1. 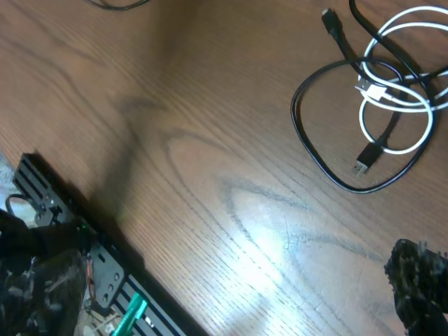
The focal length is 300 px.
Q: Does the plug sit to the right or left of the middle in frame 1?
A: right
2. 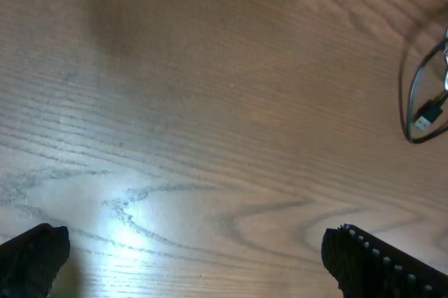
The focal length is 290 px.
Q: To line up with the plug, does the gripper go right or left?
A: right
